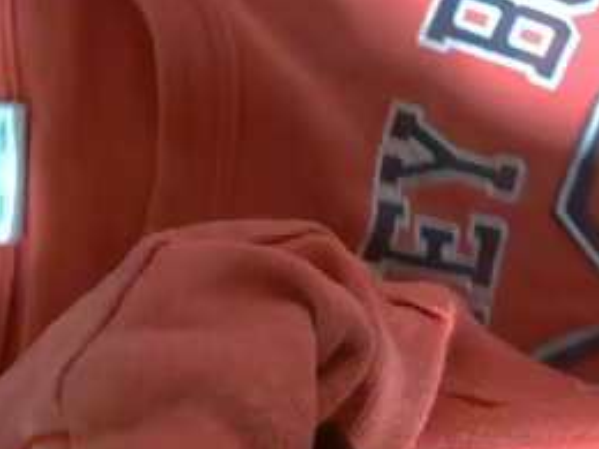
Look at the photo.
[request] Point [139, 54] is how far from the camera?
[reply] 17.8cm.
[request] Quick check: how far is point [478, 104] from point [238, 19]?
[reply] 7.2cm.
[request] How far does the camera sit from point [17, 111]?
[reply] 17.1cm.
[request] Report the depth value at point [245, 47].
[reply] 18.4cm.
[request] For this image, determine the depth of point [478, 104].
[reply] 20.8cm.
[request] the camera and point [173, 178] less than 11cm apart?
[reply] Nope.
